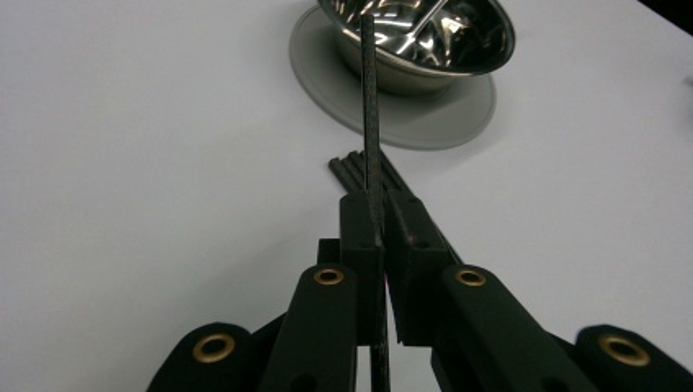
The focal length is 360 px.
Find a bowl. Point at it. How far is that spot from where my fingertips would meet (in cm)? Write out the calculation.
Where the fingertips would meet: at (378, 216), depth ≈ 11.2 cm
Bowl: at (443, 40), depth ≈ 26.2 cm
Ahead = object depth - fingertip depth = 26.2 - 11.2 = 15.0 cm
Right of the fingertips ≈ 6.3 cm
Down from the fingertips ≈ -12.2 cm
Distance = √(ahead² + right² + down²) = √(15.0² + 6.3² + (-12.2)²) = 20.3 cm
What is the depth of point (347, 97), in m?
0.23
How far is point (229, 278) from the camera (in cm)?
16.0
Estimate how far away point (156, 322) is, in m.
0.14
